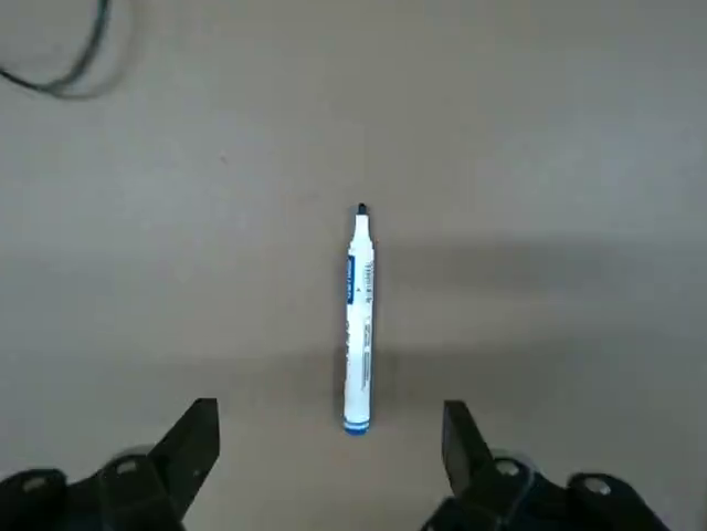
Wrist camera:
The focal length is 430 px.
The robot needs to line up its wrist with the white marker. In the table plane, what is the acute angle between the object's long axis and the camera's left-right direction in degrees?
88 degrees
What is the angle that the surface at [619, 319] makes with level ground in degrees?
0 degrees
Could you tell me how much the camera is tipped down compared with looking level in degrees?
85 degrees
